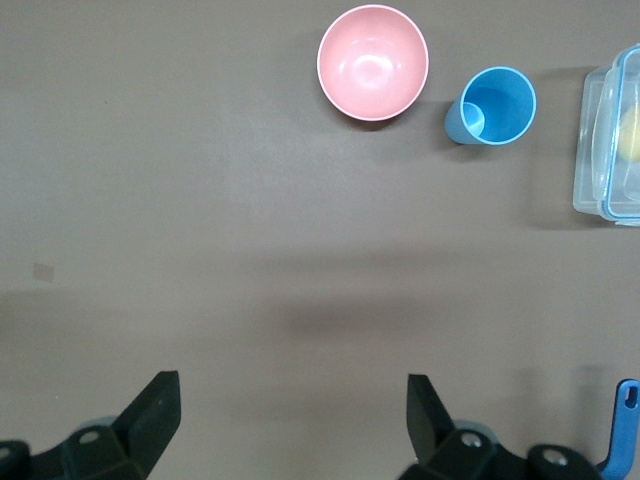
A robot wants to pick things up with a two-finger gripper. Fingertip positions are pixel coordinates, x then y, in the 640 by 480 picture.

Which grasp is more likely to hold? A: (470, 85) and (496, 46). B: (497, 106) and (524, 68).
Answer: B

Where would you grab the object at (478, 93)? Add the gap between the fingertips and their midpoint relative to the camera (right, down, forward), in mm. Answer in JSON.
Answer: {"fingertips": [[472, 75], [504, 146]], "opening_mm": 90, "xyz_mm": [192, -152, 446]}

